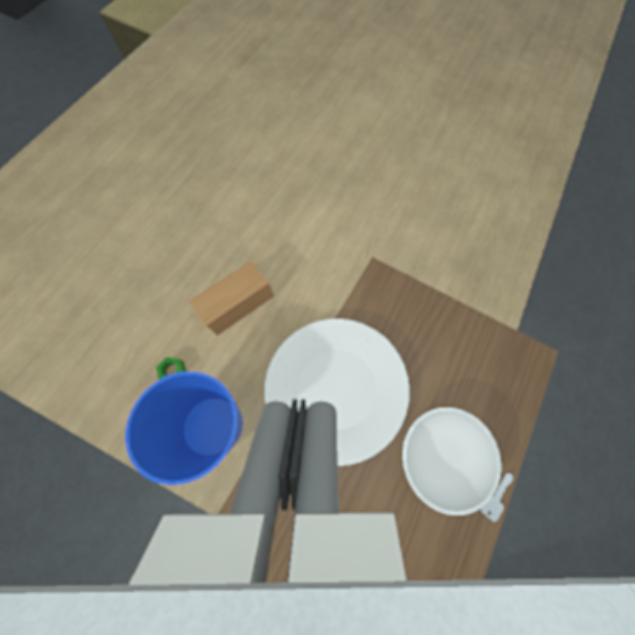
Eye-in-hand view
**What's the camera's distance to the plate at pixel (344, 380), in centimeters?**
35.6 centimeters

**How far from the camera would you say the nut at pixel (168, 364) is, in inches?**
14.4 inches

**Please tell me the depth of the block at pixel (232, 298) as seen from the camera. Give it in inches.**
14.0 inches

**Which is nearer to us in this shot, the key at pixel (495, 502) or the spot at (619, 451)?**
the key at pixel (495, 502)

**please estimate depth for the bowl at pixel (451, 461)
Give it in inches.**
12.7 inches

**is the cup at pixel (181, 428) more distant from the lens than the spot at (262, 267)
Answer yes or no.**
no

